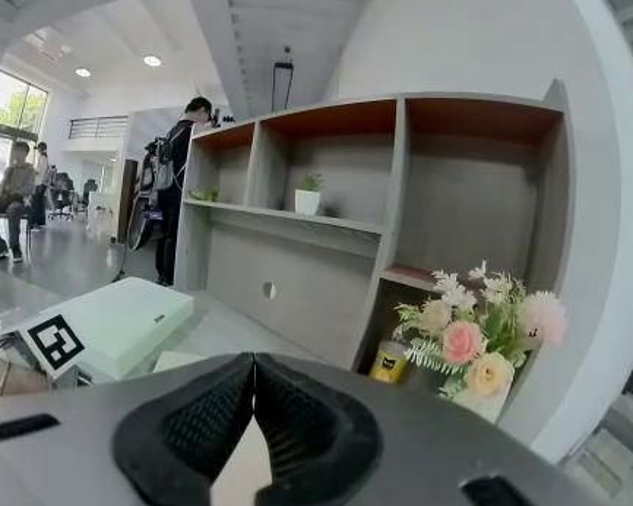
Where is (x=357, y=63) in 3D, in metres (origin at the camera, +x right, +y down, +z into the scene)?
(0.393, -1.430, 1.413)

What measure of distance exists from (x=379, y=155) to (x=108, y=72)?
6.972m

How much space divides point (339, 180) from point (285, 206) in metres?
0.162

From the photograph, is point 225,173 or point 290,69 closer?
point 225,173

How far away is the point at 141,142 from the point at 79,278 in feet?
8.181

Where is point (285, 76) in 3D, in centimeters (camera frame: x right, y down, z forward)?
(-22.3, -181.9, 190.2)

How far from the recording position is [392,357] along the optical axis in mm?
387

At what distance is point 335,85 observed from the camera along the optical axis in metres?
2.018

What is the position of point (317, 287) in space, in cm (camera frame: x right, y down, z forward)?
(0.5, 8.4, 54.5)

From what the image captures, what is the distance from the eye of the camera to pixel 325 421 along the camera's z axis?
0.066 m

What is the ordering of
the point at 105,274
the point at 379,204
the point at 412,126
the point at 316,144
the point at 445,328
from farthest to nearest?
the point at 105,274, the point at 316,144, the point at 379,204, the point at 412,126, the point at 445,328

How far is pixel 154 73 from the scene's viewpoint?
3.220m

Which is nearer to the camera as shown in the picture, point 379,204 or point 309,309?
point 379,204

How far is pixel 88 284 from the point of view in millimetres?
1252

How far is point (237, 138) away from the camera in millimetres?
566

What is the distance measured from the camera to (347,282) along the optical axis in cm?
50.9

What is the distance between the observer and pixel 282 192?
1.877ft

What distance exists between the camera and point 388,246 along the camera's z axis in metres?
0.342

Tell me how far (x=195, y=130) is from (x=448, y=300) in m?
0.779

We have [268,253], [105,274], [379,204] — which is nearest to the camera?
[379,204]

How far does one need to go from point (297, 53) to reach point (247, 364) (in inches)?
113.24

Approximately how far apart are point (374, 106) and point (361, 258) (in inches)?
11.69

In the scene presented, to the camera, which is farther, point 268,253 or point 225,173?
point 225,173
